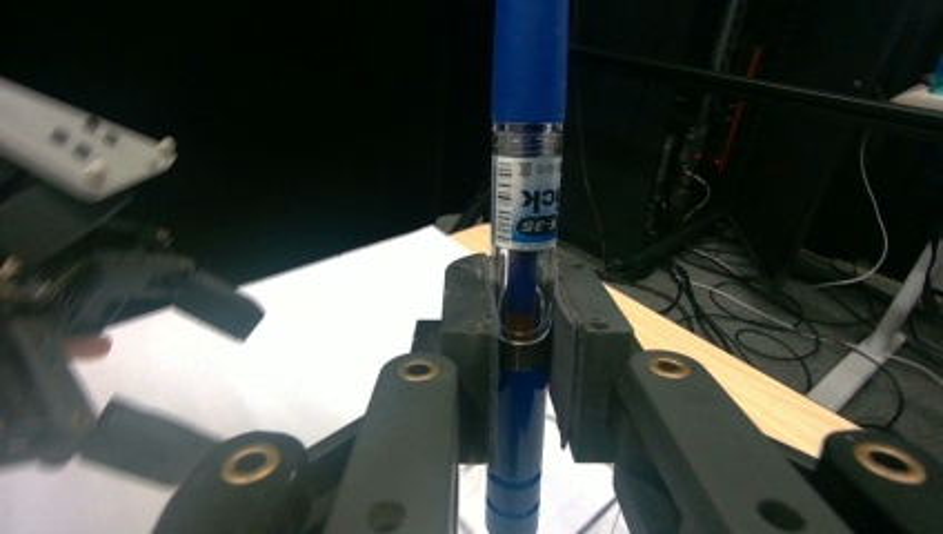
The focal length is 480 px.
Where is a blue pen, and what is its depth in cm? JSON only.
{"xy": [532, 34], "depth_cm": 7.8}
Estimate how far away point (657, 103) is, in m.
1.419
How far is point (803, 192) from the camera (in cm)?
141.3
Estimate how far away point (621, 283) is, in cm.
158.4
